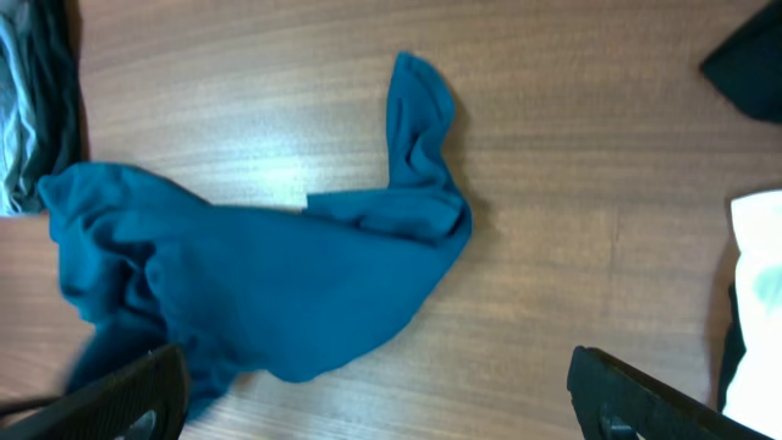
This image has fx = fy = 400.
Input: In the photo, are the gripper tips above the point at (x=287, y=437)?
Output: Yes.
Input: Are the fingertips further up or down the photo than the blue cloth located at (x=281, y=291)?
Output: The fingertips are further down in the photo.
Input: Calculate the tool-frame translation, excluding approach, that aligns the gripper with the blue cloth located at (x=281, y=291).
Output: You'd move 11.2 cm to the left and 17.0 cm down.
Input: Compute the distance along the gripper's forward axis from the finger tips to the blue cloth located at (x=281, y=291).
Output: Something like 27.3 cm.
